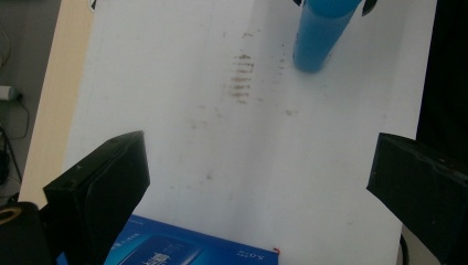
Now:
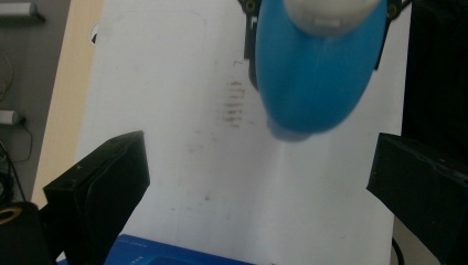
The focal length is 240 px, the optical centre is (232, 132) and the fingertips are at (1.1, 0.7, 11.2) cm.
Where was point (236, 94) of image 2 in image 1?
[245, 68]
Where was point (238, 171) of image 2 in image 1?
[243, 150]
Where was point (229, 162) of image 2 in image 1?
[233, 140]
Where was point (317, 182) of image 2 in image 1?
[325, 164]
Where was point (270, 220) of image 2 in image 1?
[274, 202]
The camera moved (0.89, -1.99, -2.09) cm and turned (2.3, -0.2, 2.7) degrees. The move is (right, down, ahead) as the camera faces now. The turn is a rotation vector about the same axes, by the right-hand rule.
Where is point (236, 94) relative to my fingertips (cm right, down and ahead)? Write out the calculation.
Same point in image 1: (245, 68)
Lens distortion: small
With the camera's turn undone = (245, 68) rotated by (-2.3, 0.2, -2.7) degrees = (243, 78)
Disparity in y = 78 - 94 = -16 px
Pixels from centre = 78 - 132 = -54 px
Depth = (focal length * move down - pixels from centre * move ahead) / disparity = (240 * (-1.99) - (-54) * (-2.09)) / (-16) = (-477.6 - 112.86) / (-16) = -590.46 / (-16) = 36.9 cm
Right of the camera = (x - centre x) * depth / focal length = (236 - 232) * 36.9 / 240 = 0.6 cm
Down from the camera = (y - centre y) * depth / focal length = (94 - 132) * 36.9 / 240 = -5.8 cm
From the fingertips = (right, down, depth) - fingertips = (0.6, -5.8, 36.9) - (1.1, 0.7, 11.2) = (-0.5, -6.5, 25.7) cm
Between the fingers? no
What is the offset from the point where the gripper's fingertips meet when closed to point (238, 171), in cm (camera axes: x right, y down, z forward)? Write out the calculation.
Same point in image 1: (243, 150)
Lens distortion: small
With the camera's turn undone = (243, 150) rotated by (-2.3, 0.2, -2.7) degrees = (245, 159)
Disparity in y = 159 - 171 = -12 px
Pixels from centre = 159 - 132 = 27 px
Depth = (focal length * move down - pixels from centre * move ahead) / disparity = (240 * (-1.99) - 27 * (-2.09)) / (-12) = (-477.6 - (-56.43)) / (-12) = -421.17 / (-12) = 35.1 cm
Right of the camera = (x - centre x) * depth / focal length = (238 - 232) * 35.1 / 240 = 0.9 cm
Down from the camera = (y - centre y) * depth / focal length = (171 - 132) * 35.1 / 240 = 5.7 cm
From the fingertips = (right, down, depth) - fingertips = (0.9, 5.7, 35.1) - (1.1, 0.7, 11.2) = (-0.2, 5.0, 23.9) cm
Between the fingers? no
